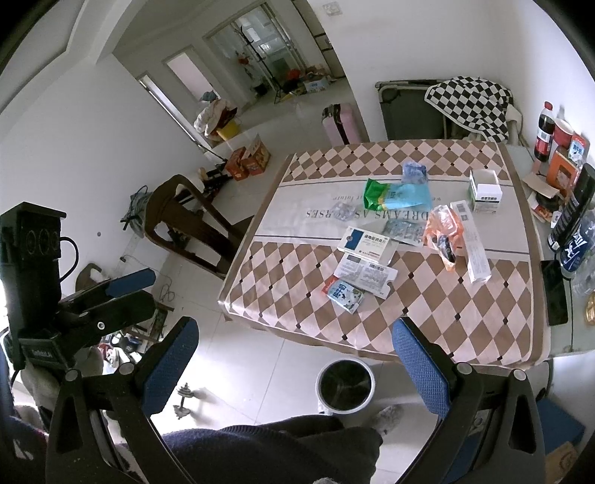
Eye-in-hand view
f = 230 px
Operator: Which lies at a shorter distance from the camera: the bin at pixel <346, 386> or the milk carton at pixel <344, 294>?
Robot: The milk carton is closest.
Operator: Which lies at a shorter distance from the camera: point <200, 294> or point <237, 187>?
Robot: Point <200, 294> is closest.
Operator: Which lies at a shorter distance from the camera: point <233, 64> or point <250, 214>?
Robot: Point <250, 214> is closest.
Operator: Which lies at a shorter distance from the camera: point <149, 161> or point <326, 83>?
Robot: Point <149, 161> is closest.
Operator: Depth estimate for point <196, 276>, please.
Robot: It's roughly 2.01 meters from the lens.
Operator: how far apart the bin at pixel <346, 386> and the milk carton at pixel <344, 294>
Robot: They're about 0.72 meters apart.
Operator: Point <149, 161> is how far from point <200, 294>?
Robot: Approximately 1.64 meters.
